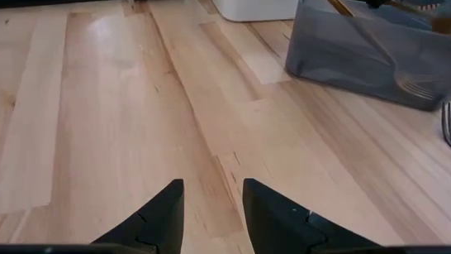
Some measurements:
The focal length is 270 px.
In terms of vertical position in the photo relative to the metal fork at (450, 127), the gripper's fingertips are further down.
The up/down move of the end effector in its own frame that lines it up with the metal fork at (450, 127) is 2.5cm down.
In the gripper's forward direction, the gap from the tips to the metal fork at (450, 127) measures 16.6cm.
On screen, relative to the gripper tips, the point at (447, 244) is lower.
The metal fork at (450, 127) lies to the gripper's right.
